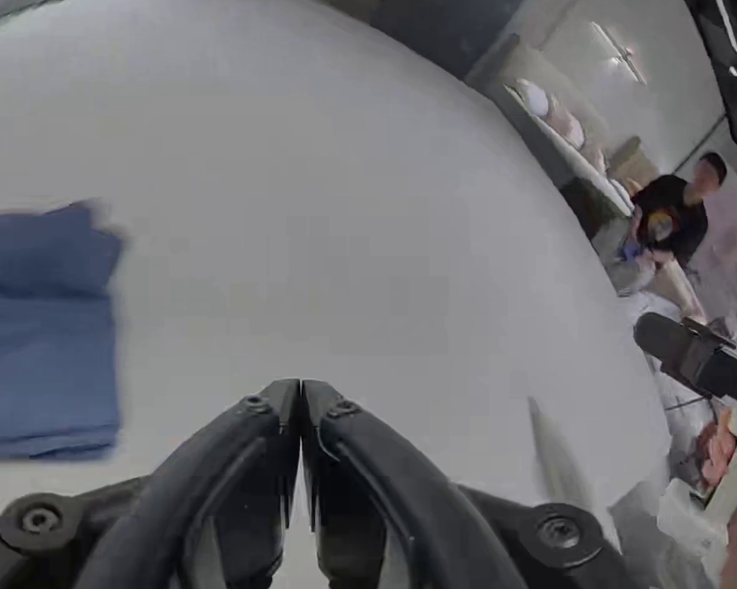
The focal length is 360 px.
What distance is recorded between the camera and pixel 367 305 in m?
0.313

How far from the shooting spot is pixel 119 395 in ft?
0.544

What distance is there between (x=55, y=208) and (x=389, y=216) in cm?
33.5

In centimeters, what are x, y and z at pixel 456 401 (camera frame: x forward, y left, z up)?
(31.2, -8.1, -9.8)

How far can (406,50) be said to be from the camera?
1032 millimetres

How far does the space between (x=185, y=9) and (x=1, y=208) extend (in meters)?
0.549

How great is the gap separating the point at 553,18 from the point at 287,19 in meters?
3.046

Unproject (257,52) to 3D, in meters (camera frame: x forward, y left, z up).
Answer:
(0.464, 0.172, 0.393)

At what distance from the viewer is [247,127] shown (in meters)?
0.348

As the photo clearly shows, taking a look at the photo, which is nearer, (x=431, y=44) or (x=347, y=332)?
(x=347, y=332)

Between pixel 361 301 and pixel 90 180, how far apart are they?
0.829 feet

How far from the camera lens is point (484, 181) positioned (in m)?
0.641

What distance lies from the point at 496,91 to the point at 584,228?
1.576 meters

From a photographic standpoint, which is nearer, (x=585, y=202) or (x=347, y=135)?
(x=347, y=135)

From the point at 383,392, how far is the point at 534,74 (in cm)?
331.8

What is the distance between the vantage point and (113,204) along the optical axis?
21.7cm

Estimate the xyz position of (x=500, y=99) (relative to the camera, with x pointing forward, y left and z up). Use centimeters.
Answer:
(254.4, -115.8, 155.1)

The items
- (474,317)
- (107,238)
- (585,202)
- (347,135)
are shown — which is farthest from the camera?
(585,202)

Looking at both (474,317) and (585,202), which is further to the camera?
(585,202)

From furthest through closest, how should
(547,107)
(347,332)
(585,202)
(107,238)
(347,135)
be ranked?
(547,107) → (585,202) → (347,135) → (347,332) → (107,238)

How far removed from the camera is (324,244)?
12.66 inches

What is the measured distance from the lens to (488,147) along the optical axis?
2.644 ft

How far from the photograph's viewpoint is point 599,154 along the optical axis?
115.37 inches
